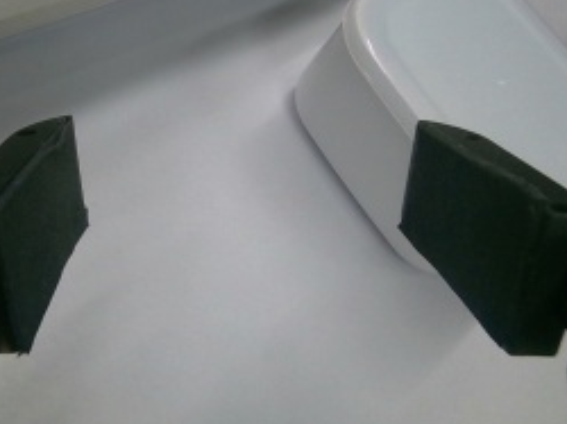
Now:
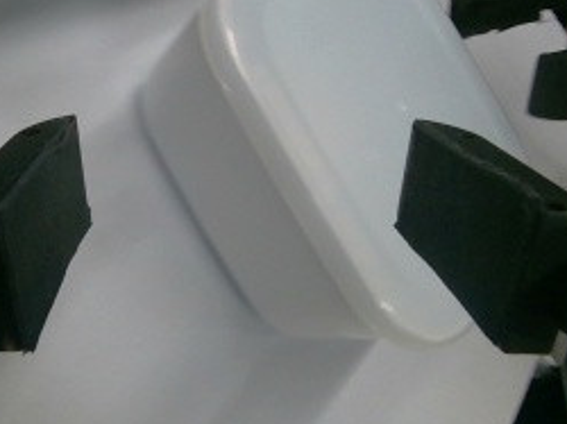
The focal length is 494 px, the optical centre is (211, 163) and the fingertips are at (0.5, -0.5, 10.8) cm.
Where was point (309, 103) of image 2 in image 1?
[431, 83]
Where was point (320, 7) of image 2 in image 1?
[431, 15]
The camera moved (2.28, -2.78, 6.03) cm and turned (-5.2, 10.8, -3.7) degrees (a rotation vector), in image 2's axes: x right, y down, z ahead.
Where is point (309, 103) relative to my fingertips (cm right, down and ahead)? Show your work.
Match in image 1: (431, 83)
Lens distortion: small
Corrected for the turn = (431, 83) rotated by (5.2, -10.8, 3.7) degrees = (335, 54)
Parallax in y = 54 - 103 = -49 px
Pixels from centre = 54 - 163 = -109 px
Depth = (focal length * move down - pixels from centre * move ahead) / parallax = (494 * (-2.78) - (-109) * 6.03) / (-49) = (-1373.32 - (-657.27)) / (-49) = -716.05 / (-49) = 14.6 cm
Right of the camera = (x - centre x) * depth / focal length = (309 - 211) * 14.6 / 494 = 2.9 cm
Down from the camera = (y - centre y) * depth / focal length = (103 - 163) * 14.6 / 494 = -1.8 cm
Offset = (right, down, depth) - fingertips = (2.9, -1.8, 14.6) - (0.5, -0.5, 10.8) = (2.4, -1.3, 3.8) cm
Between the fingers? no
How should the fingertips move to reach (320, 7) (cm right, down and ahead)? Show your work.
Match in image 1: (431, 15)
Lens distortion: small
Corrected for the turn = (431, 15) rotated by (5.2, -10.8, 3.7) degrees = (342, -13)
Parallax in x = 342 - 320 = 22 px
Pixels from centre = 342 - 211 = 131 px
Depth = (focal length * move right - pixels from centre * move ahead) / parallax = (494 * 2.28 - 131 * 6.03) / 22 = (1126.32 - 789.93) / 22 = 336.39 / 22 = 15.3 cm
Right of the camera = (x - centre x) * depth / focal length = (320 - 211) * 15.3 / 494 = 3.4 cm
Down from the camera = (y - centre y) * depth / focal length = (7 - 163) * 15.3 / 494 = -4.8 cm
Offset = (right, down, depth) - fingertips = (3.4, -4.8, 15.3) - (0.5, -0.5, 10.8) = (2.9, -4.3, 4.5) cm
Between the fingers? no
